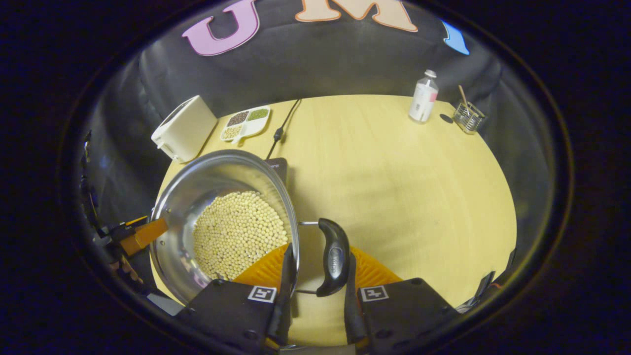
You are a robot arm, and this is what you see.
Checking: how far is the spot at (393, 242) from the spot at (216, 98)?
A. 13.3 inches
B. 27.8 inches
B. 27.8 inches
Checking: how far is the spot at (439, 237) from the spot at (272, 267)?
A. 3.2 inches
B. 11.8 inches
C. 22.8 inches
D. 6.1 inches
B. 11.8 inches
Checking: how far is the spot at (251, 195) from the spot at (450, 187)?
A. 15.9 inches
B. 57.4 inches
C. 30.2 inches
A. 15.9 inches
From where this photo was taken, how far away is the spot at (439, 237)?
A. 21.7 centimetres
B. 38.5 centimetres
A. 21.7 centimetres
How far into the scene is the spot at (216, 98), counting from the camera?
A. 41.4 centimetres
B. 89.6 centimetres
A. 41.4 centimetres
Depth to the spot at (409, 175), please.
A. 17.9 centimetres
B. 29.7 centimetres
B. 29.7 centimetres
